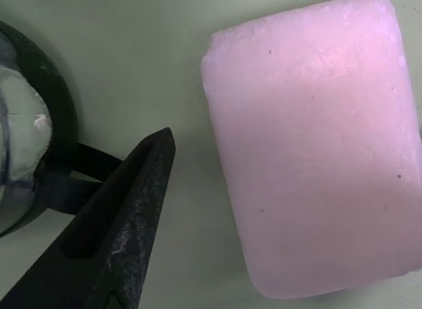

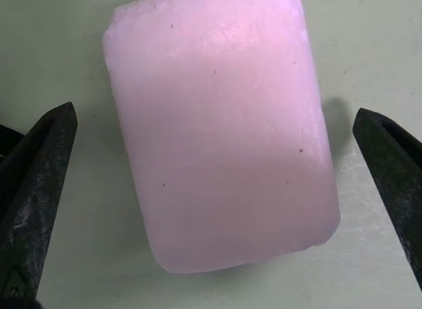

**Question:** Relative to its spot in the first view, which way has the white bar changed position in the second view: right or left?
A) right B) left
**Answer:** B) left

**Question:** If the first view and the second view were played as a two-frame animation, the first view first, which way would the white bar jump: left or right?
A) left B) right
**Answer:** A) left

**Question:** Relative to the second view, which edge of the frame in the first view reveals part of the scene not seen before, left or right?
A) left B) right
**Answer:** A) left

